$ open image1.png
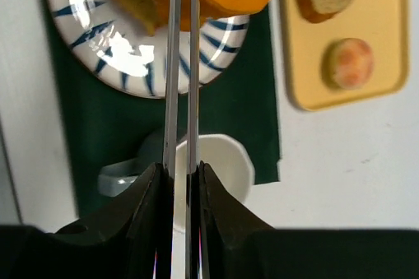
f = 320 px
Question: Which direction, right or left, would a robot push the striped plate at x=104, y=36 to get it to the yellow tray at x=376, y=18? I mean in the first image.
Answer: Right.

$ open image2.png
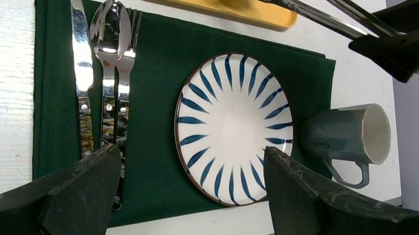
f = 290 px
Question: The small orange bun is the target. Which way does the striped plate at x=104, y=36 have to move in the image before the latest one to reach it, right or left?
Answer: Right.

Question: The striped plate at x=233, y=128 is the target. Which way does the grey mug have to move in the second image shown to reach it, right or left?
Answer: Left.

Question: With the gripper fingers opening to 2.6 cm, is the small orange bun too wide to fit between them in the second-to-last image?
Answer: Yes.

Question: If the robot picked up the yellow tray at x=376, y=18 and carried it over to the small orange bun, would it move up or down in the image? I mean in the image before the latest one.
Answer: Down.

